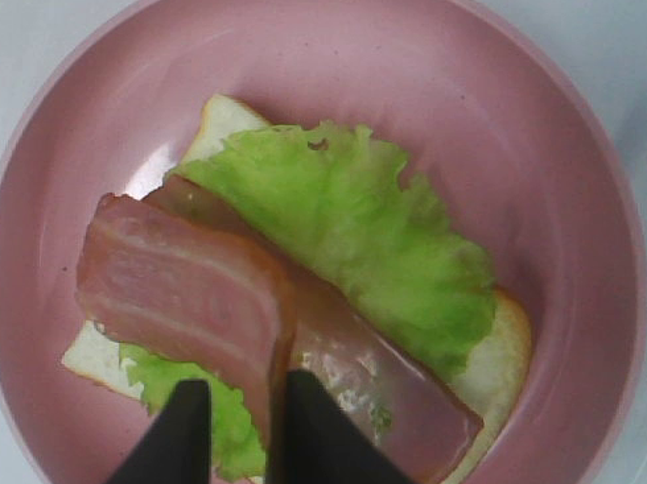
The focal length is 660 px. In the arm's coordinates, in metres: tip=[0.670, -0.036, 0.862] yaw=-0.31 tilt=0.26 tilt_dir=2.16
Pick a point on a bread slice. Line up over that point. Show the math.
Bread slice: at (490, 383)
Going straight down, the gripper lands at: (286, 299)
Error right in the image: about 0.062 m
Error up in the image: about -0.024 m
Image right, in the arm's axes = (cos(yaw), sin(yaw)) = (cos(-0.31), sin(-0.31)) = (0.952, -0.305)
Image up, in the arm's axes = (-sin(yaw), cos(yaw)) = (0.305, 0.952)
Move = error right * image right + error up * image up = 0.062 * (0.952, -0.305) + (-0.024) * (0.305, 0.952) = (0.052, -0.042) m
Target = tip + move = (0.670, -0.036) + (0.052, -0.042) = (0.722, -0.078) m
Distance to move = sqrt(0.052^2 + (-0.042)^2) = 0.067 m
Already lined up (within 0.02 m)? 0.067 >= 0.02, so no
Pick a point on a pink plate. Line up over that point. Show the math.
Pink plate: at (346, 42)
Going straight down, the gripper lands at: (286, 299)
Error right in the image: about 0.014 m
Error up in the image: about 0.079 m
Image right, in the arm's axes = (cos(yaw), sin(yaw)) = (cos(-0.31), sin(-0.31)) = (0.952, -0.305)
Image up, in the arm's axes = (-sin(yaw), cos(yaw)) = (0.305, 0.952)
Move = error right * image right + error up * image up = 0.014 * (0.952, -0.305) + 0.079 * (0.305, 0.952) = (0.037, 0.071) m
Target = tip + move = (0.670, -0.036) + (0.037, 0.071) = (0.707, 0.035) m
Distance to move = sqrt(0.037^2 + 0.071^2) = 0.080 m
Already lined up (within 0.02 m)? 0.080 >= 0.02, so no
